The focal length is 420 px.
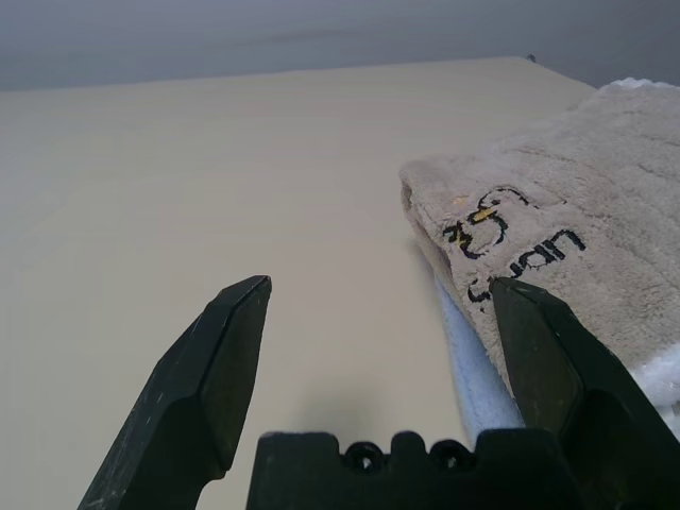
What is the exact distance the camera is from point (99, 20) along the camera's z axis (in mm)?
623

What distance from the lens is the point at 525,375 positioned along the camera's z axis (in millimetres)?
99

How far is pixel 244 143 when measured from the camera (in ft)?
1.45

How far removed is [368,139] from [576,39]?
555 millimetres

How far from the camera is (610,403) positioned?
72 mm

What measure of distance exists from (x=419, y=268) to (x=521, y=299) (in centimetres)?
13.5

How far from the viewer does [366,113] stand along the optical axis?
51.0 centimetres

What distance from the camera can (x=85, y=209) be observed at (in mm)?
332

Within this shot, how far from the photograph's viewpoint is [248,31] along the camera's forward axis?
2.150ft

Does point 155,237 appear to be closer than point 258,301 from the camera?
No

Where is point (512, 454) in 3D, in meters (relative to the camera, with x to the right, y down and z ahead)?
(0.026, 0.029, 0.061)

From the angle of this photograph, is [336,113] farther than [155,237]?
Yes

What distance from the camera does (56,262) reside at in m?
0.27

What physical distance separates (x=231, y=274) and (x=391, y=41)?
0.59 meters

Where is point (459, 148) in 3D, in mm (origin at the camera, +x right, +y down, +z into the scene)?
(117, -100, 395)

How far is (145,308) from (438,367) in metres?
0.15

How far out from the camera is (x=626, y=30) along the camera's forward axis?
0.74m

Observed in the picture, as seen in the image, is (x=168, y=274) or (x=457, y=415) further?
(x=168, y=274)

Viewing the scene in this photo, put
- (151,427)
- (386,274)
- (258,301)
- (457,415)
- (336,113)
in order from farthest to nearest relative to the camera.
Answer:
1. (336,113)
2. (386,274)
3. (457,415)
4. (258,301)
5. (151,427)

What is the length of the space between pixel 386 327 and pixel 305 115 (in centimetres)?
38.5

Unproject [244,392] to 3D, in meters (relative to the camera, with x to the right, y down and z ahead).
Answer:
(-0.021, 0.033, 0.099)

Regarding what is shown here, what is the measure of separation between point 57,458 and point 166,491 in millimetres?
114

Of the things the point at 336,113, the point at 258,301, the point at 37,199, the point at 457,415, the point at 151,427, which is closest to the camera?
the point at 151,427
